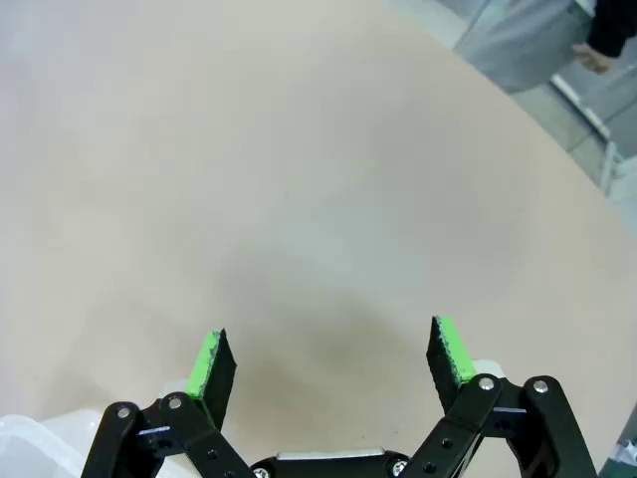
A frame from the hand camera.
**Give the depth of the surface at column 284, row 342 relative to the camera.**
23.7 centimetres.

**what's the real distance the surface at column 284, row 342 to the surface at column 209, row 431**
15.6 centimetres.

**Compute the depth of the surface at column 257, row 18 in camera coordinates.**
26.3 centimetres.

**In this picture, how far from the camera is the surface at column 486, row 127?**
27.7 centimetres.

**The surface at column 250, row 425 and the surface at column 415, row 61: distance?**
31.7 centimetres.

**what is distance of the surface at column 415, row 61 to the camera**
27.7 centimetres.

